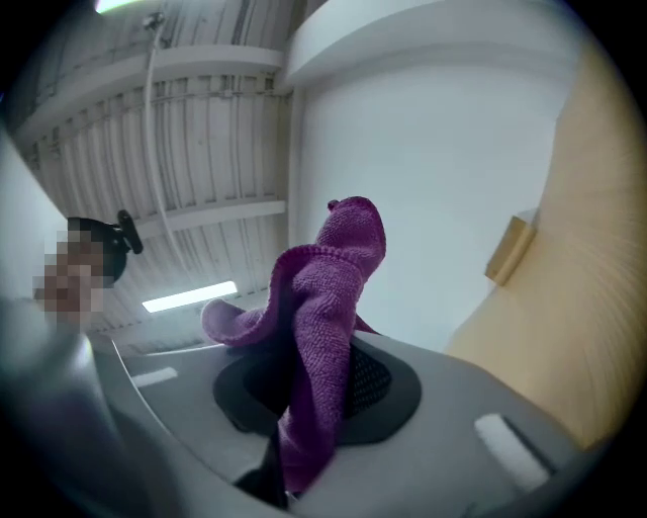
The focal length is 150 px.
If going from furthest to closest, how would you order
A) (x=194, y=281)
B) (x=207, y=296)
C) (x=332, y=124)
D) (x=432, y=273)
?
(x=194, y=281)
(x=207, y=296)
(x=332, y=124)
(x=432, y=273)

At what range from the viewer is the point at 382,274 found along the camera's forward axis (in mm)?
923

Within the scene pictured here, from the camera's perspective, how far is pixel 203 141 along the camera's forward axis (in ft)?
3.565

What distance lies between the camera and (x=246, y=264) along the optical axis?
211.8 cm

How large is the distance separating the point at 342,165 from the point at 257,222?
1.356 m

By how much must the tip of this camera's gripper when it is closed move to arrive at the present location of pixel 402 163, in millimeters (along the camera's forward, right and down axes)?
(529, 405, -496)

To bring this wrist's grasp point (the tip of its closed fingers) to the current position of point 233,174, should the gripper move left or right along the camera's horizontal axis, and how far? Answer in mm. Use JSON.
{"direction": "left", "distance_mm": 960}

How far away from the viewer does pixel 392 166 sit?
2.255 feet

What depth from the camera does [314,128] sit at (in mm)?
1095

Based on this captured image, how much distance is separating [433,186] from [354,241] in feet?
2.343

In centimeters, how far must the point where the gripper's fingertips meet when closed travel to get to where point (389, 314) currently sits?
101.1

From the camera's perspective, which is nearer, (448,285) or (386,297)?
(448,285)

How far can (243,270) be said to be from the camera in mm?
2139

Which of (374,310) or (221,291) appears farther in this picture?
(221,291)

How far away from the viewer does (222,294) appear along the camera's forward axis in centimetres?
157.0

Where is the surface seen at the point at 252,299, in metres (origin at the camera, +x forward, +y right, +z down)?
(2.359, -1.149, 0.768)

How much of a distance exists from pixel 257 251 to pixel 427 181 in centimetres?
210.1

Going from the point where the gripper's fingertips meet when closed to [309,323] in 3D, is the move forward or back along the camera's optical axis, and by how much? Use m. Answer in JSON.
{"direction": "back", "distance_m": 0.033}

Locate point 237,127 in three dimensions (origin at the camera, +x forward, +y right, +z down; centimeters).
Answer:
(118.6, -86.3, -128.7)

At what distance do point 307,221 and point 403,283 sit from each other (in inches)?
43.64

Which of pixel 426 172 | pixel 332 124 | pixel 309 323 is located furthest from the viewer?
pixel 332 124

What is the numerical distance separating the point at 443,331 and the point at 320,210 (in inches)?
48.47

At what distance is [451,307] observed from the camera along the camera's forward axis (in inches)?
22.80

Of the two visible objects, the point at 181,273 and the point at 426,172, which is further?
the point at 181,273

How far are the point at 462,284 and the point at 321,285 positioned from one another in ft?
2.526

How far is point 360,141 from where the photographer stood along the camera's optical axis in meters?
0.793

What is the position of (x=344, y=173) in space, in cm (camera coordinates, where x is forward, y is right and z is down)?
(98.4, 15.7, -55.5)
